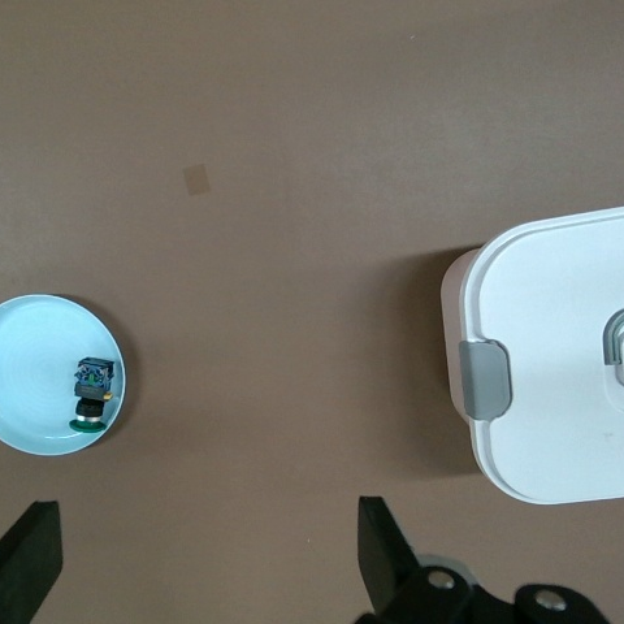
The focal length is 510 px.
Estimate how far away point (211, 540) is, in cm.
59.8
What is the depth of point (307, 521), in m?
0.59
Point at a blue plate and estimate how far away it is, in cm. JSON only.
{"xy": [27, 345], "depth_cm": 57.4}
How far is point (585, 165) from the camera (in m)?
0.52
